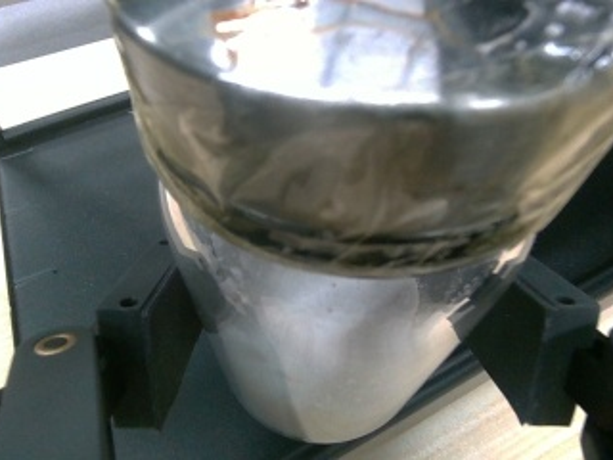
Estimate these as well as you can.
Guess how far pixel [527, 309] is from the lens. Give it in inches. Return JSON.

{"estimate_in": 3.0}

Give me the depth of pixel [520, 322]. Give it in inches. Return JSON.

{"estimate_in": 3.0}

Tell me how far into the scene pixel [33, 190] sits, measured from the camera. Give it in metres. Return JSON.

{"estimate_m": 0.216}

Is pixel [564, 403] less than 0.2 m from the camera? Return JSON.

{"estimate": true}

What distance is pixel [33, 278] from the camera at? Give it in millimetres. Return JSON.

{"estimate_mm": 186}

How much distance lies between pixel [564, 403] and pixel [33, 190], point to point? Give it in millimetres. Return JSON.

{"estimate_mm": 244}

